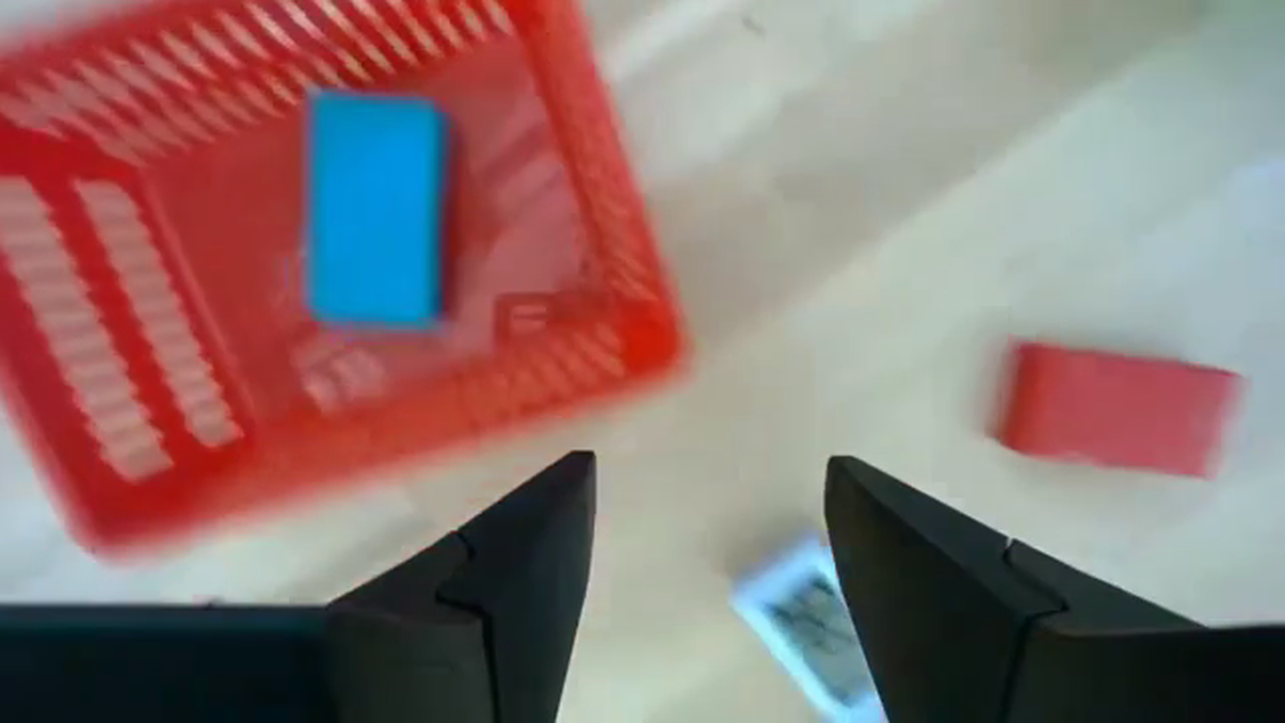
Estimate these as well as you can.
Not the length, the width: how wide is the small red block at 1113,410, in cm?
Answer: 3.4 cm
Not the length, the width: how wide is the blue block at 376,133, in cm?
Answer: 3.6 cm
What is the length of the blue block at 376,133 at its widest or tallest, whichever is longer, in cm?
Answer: 6.2 cm
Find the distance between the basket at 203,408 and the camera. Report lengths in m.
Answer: 0.188 m
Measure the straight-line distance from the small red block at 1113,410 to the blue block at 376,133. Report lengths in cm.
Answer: 23.1 cm
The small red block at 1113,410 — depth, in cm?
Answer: 19.8 cm
